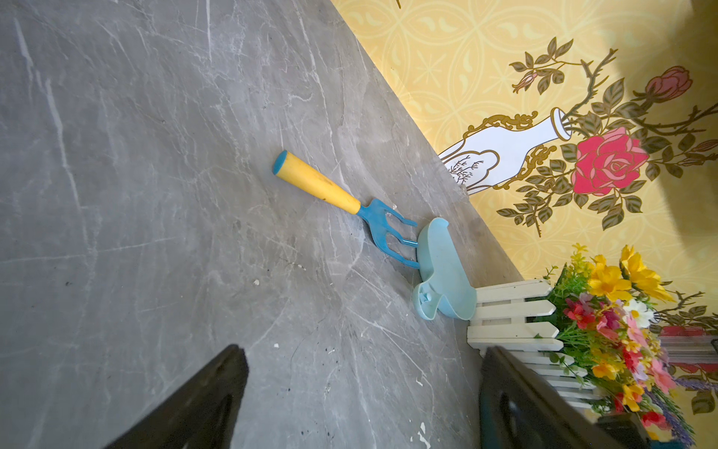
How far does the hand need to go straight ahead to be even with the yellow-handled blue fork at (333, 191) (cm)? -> The approach-axis offset between the TCP and the yellow-handled blue fork at (333, 191) is 19.0 centimeters.
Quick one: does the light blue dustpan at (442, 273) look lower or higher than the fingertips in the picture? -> In the picture, the light blue dustpan at (442, 273) appears higher than the fingertips.
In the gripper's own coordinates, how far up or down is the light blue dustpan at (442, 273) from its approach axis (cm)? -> The up/down move of the end effector in its own frame that lines it up with the light blue dustpan at (442, 273) is 16.2 centimeters down.
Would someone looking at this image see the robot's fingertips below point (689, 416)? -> No.
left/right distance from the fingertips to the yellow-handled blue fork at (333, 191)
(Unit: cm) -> With respect to the gripper tips, the lateral displacement of the yellow-handled blue fork at (333, 191) is 3.0 centimeters to the left.
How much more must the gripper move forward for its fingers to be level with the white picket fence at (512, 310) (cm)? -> Moving straight along its axis, the tool tip reaches the level of the white picket fence at (512, 310) after 20.5 centimeters.
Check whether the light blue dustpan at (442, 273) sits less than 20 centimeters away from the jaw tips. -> No.
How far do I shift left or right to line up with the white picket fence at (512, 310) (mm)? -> To line the gripper up with the white picket fence at (512, 310), it needs to move 219 millimeters to the right.
